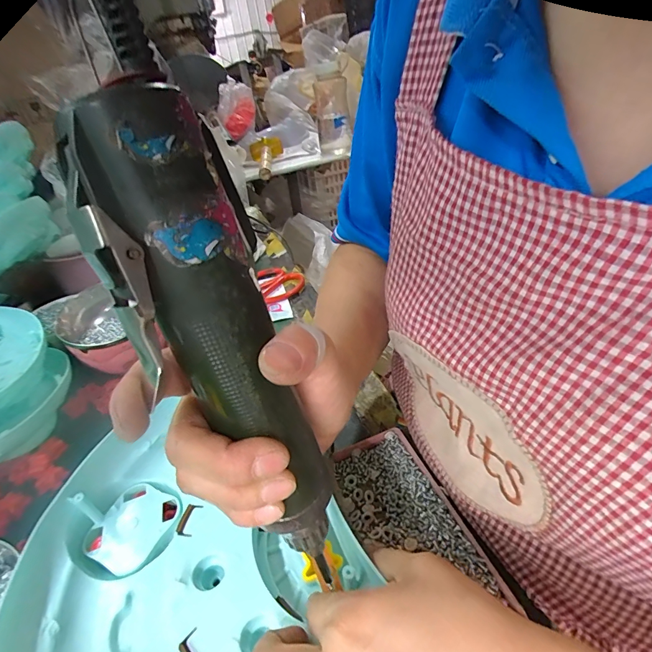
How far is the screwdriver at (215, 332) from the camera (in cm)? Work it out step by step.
Edge pixels: (120, 78), (329, 586)
Actual size across the line of sight ≈ 21.4 cm
Size in pixels = √((329 − 120)² + (586 − 78)²) = 549 px
Focal length ≈ 380 px
Depth = focal length × actual size ÷ size in pixels = 380 × 21.4 ÷ 549 = 14.8 cm
